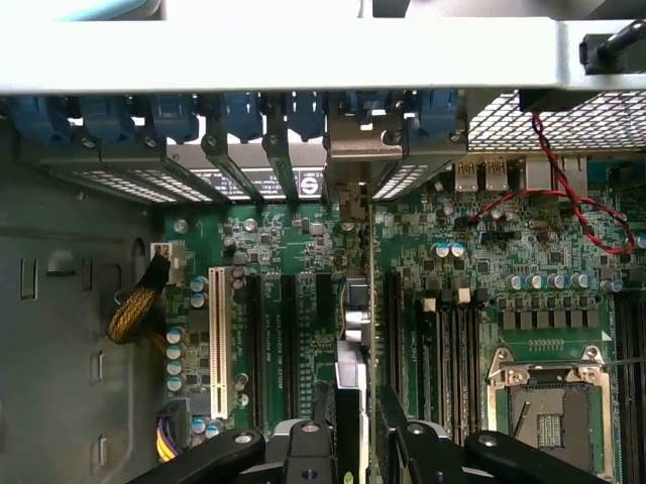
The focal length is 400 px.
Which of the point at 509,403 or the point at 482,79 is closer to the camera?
the point at 482,79

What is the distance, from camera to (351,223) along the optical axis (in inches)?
9.37

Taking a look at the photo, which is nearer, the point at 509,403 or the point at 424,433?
the point at 424,433

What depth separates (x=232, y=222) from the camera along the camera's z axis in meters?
0.240

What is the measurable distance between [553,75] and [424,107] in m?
0.037

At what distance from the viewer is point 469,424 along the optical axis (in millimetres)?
237

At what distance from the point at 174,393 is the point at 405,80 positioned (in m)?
0.219

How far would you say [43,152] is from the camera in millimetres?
128

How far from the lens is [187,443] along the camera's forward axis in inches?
9.02

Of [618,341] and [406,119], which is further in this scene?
[618,341]

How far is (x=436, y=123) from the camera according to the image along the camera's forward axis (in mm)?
125

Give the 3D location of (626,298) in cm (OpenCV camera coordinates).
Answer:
(18.7, 3.2, 24.1)

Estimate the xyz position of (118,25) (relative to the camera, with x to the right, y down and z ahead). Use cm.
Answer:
(-4.6, -5.0, 8.8)

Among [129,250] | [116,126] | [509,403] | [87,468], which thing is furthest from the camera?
[509,403]

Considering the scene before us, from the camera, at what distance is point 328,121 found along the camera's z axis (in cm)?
13.1

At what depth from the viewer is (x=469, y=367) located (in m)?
0.238

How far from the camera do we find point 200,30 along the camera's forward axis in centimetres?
8.9

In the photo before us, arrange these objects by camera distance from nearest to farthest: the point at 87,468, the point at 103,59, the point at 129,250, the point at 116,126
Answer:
the point at 103,59, the point at 116,126, the point at 87,468, the point at 129,250

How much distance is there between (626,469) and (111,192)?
12.97 inches

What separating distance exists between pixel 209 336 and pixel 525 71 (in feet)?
0.680

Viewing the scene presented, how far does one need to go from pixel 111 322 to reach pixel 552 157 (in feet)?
0.599

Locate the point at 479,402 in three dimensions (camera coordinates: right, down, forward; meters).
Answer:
(0.095, 0.094, 0.238)

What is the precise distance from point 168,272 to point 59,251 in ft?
0.159
